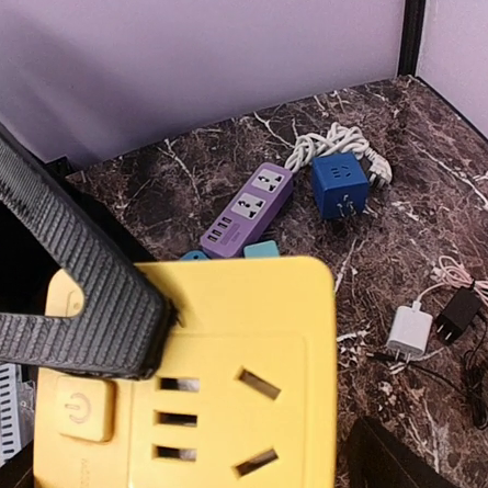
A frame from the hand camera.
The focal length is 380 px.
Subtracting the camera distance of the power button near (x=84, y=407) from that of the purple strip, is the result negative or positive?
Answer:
Positive
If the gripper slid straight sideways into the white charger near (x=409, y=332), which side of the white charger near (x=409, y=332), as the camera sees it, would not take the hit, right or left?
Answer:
Right
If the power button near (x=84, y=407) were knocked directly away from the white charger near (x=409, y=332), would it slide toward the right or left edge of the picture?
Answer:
Left
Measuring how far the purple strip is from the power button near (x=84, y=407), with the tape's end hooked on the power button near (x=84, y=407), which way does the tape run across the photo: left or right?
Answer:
Right
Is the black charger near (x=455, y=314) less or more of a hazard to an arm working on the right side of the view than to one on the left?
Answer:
More
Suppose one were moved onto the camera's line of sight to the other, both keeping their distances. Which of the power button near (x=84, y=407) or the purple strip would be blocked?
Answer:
The purple strip
